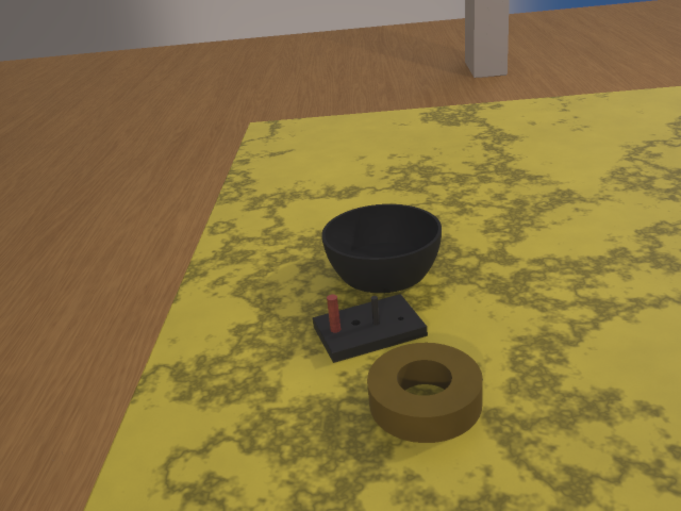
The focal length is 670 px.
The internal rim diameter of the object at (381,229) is 8.8 centimeters.
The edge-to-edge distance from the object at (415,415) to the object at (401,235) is 8.0 centimeters.
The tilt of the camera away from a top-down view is 61 deg.
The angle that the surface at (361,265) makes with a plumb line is 6 deg.
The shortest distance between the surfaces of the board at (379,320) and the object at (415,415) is 2.6 centimeters.
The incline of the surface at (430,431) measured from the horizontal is 90 deg.
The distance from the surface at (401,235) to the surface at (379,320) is 12.3 centimeters.
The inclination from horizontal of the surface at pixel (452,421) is 90 deg.
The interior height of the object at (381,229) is 3.1 centimeters.
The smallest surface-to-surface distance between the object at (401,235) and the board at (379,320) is 1.1 centimeters.
